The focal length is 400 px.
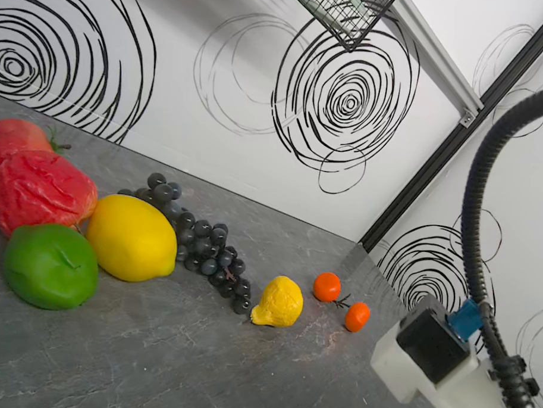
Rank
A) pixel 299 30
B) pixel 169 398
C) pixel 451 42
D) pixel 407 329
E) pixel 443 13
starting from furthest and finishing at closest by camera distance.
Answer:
pixel 451 42 → pixel 443 13 → pixel 299 30 → pixel 169 398 → pixel 407 329

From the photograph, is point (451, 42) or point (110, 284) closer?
point (110, 284)

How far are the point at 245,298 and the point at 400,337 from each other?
294 mm

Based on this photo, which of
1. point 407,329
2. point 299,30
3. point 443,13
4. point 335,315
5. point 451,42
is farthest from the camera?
point 451,42

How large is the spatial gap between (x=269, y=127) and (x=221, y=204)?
6.46 inches

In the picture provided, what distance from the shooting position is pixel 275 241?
2.229ft

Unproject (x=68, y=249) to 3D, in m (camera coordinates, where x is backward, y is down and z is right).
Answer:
(-0.332, 0.032, -0.145)

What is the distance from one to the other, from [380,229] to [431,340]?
0.82m

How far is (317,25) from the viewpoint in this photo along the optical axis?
65.7cm

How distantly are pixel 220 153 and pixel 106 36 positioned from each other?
0.23m

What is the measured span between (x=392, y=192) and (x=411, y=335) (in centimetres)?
80.7

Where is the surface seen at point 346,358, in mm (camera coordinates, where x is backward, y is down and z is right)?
(-542, 200, 107)

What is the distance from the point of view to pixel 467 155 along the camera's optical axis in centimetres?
89.3

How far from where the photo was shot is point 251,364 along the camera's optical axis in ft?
1.40

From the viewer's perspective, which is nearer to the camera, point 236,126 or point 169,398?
point 169,398

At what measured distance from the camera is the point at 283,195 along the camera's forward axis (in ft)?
2.73

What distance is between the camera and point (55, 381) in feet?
1.00

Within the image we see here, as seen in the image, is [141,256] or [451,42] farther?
[451,42]

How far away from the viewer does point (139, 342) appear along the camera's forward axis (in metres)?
0.37

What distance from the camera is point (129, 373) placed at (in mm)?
341

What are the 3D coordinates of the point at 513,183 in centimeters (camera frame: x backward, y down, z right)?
(-79.2, -4.1, 53.3)

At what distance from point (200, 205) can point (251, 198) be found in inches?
7.93

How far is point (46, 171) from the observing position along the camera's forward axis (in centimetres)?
36.1
